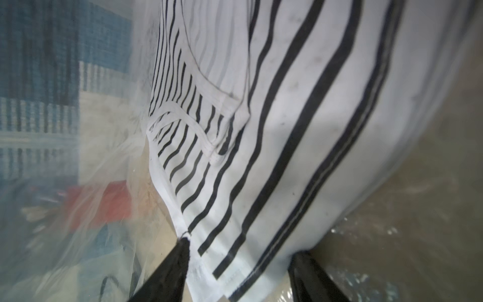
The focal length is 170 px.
How should I move — left/right, up/down — so the gripper aims at the black-striped white shirt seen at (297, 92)? Use a full sentence.
To face the black-striped white shirt head-on, the hand should translate 1.0 inches right and 3.0 inches up.
Would the hand remain short of the black-striped white shirt following a 1 inch forward move along its axis?
No
